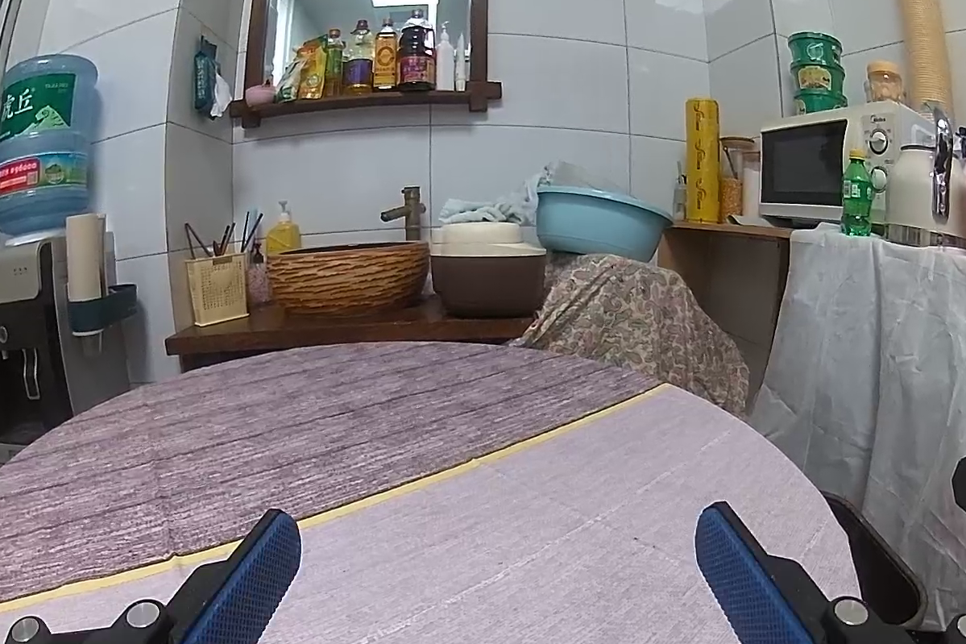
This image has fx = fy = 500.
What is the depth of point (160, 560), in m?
0.24
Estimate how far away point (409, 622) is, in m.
0.23
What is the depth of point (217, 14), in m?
0.90
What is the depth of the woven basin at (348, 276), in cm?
100.7
